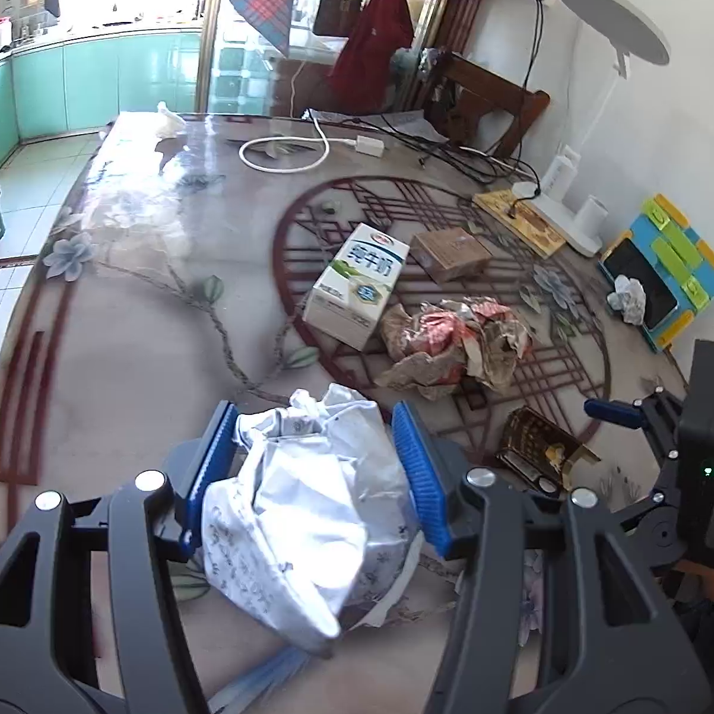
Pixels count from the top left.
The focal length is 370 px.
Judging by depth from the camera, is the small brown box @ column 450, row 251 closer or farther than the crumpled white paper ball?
farther

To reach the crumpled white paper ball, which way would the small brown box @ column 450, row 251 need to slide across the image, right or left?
left

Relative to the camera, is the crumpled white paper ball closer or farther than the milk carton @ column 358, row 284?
closer

